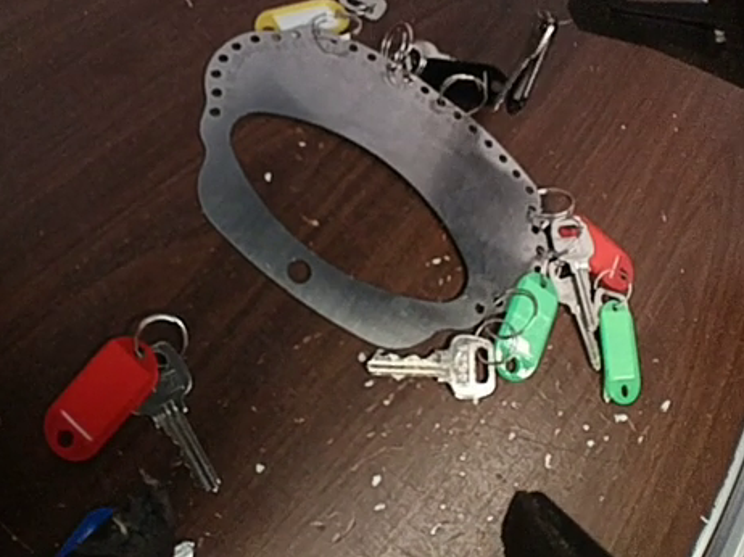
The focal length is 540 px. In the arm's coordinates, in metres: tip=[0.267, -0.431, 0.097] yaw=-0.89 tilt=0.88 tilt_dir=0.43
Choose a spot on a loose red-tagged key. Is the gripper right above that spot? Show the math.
Loose red-tagged key: at (102, 395)
Spot straight below the gripper: (269, 495)
Gap right in the image: about -0.058 m
Gap up in the image: about 0.029 m
Image right, in the arm's axes = (cos(yaw), sin(yaw)) = (cos(-0.89), sin(-0.89)) = (0.629, -0.777)
Image up, in the arm's axes = (-sin(yaw), cos(yaw)) = (0.777, 0.629)
Move = gap right * image right + gap up * image up = -0.058 * (0.629, -0.777) + 0.029 * (0.777, 0.629) = (-0.014, 0.063) m
New position = tip + move = (0.267, -0.431) + (-0.014, 0.063) = (0.253, -0.368) m
Distance to move = sqrt((-0.014)^2 + 0.063^2) = 0.065 m
Lined up (within 0.02 m)? 0.065 >= 0.02, so no
